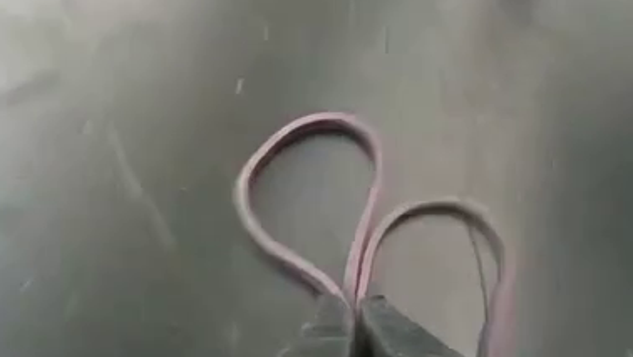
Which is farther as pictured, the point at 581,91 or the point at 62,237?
the point at 581,91

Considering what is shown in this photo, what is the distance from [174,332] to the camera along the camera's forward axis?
4.19 inches

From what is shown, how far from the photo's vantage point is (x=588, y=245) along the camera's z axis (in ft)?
0.390

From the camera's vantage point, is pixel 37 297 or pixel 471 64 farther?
pixel 471 64

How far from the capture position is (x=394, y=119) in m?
0.133

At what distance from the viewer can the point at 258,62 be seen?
0.458ft

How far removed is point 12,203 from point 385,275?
0.084 m

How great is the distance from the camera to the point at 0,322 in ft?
0.348

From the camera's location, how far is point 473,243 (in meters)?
0.118

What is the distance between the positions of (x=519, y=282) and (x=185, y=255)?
0.071 meters

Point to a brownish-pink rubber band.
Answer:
[310,195]

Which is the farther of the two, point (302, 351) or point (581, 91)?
point (581, 91)

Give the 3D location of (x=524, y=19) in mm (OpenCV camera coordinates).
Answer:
(56, -42, 150)

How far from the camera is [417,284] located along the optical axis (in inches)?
4.43

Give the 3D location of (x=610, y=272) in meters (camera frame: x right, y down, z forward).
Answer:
(0.063, 0.020, 0.116)

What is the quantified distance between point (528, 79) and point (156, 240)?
0.324ft

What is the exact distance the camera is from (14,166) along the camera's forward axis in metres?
0.123

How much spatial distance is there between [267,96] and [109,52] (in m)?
0.042
